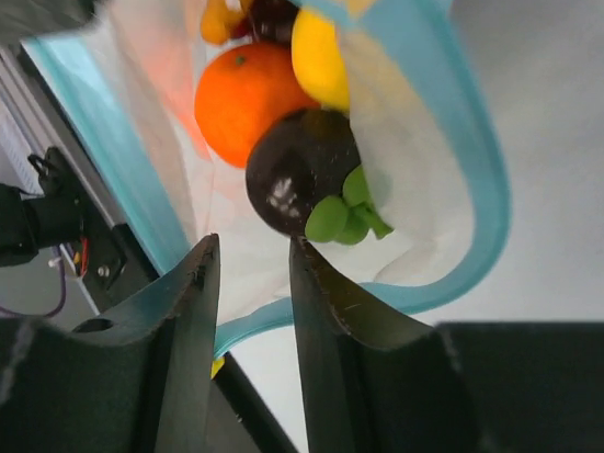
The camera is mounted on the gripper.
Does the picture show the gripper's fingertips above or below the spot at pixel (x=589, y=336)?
above
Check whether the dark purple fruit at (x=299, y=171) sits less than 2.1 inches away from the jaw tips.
no
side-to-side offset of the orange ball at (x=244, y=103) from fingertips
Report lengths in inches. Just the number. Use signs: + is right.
-0.2
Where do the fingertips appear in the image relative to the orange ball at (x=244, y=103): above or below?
below
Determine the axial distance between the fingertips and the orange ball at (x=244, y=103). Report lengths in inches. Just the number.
4.0
